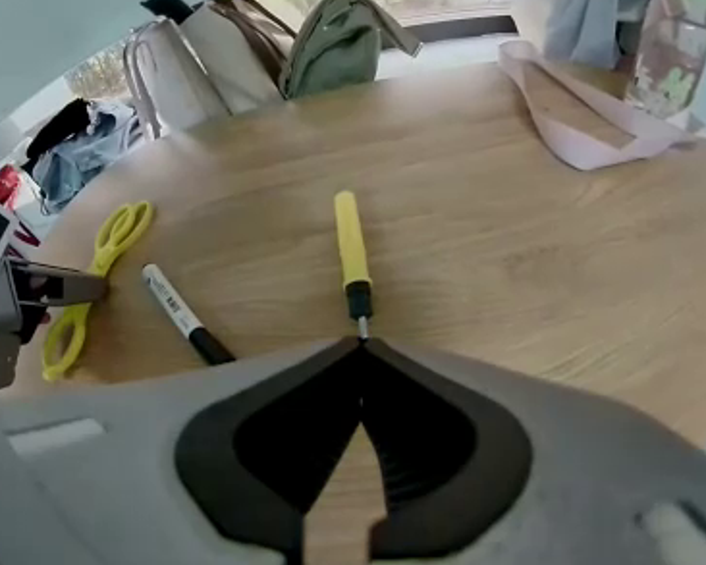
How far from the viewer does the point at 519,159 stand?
235 millimetres

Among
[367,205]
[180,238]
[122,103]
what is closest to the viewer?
[367,205]

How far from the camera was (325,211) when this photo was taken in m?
0.26

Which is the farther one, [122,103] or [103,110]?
[122,103]

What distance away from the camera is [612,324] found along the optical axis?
0.16 m

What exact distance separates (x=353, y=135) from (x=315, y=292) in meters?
0.20

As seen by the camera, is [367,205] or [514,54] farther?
[514,54]

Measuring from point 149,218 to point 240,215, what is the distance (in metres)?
0.13

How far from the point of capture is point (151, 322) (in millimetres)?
238

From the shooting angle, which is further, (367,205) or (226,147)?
(226,147)

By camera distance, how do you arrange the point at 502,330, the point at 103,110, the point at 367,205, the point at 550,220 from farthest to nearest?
the point at 103,110 > the point at 367,205 > the point at 550,220 > the point at 502,330

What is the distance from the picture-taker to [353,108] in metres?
0.34

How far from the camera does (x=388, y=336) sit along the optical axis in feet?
0.64

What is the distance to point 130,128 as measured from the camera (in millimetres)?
560

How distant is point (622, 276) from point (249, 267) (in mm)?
288

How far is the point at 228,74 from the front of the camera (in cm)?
36.2

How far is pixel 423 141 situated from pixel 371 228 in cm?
12.3

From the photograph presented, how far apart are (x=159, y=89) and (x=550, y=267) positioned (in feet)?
2.01

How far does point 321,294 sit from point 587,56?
502mm

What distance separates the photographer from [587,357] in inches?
6.09

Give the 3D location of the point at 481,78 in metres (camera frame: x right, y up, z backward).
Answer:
(0.180, 0.272, -0.312)

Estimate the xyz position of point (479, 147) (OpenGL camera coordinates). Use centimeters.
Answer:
(12.8, 12.9, -25.3)

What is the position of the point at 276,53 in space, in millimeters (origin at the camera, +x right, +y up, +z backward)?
(-136, 372, -380)
